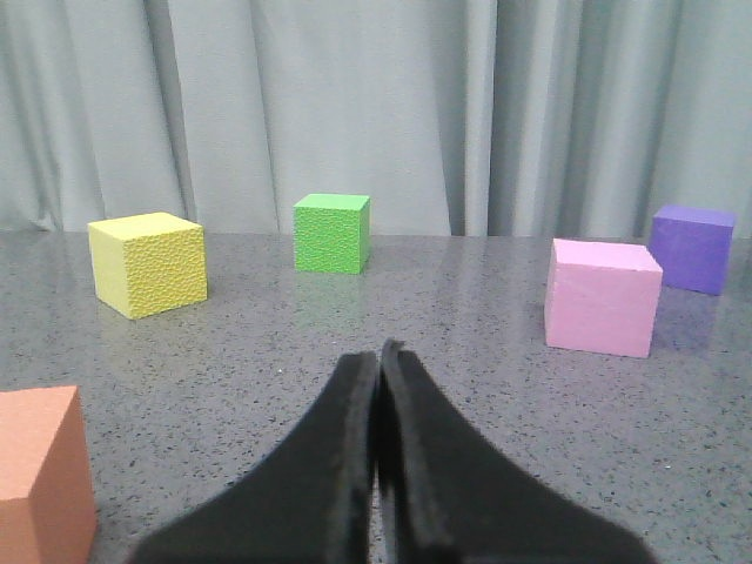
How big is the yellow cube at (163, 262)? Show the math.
Physical size ≈ 8.3 cm
Edges: (94, 272), (205, 257)
Size in the image = √((205 − 94)² + (272 − 257)²) = 112 px
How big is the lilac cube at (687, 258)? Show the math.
Physical size ≈ 7.4 cm
Edges: (683, 288), (695, 208)
Size in the image = √((695 − 683)² + (288 − 208)²) = 81 px
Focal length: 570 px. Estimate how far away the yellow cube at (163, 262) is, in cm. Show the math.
Distance = focal length × physical size ÷ size in the image = 570 × 8.3 ÷ 112 = 42.2 cm
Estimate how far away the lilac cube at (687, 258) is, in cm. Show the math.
Distance = focal length × physical size ÷ size in the image = 570 × 7.4 ÷ 81 = 52.1 cm
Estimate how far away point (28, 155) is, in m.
0.63
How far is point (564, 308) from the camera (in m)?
0.38
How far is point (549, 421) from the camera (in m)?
0.30
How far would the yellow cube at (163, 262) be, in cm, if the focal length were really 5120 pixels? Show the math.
Distance = focal length × physical size ÷ size in the image = 5120 × 8.3 ÷ 112 = 379.4 cm
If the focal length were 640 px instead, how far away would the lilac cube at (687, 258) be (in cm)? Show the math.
Distance = focal length × physical size ÷ size in the image = 640 × 7.4 ÷ 81 = 58.5 cm
